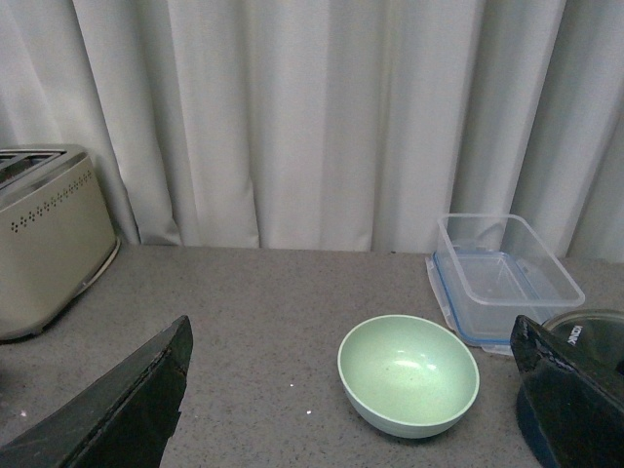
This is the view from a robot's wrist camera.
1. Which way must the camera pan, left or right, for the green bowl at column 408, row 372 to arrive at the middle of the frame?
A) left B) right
B) right
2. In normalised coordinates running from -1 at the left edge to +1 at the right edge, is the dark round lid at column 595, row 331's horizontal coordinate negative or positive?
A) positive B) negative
A) positive
